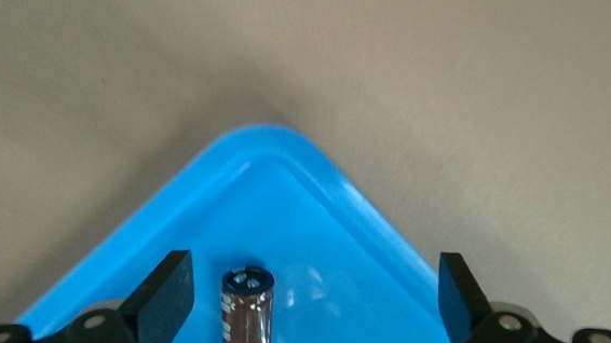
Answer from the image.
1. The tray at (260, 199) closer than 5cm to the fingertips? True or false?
false
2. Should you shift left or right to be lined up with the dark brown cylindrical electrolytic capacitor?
left
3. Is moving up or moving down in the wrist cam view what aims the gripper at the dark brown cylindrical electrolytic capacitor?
down
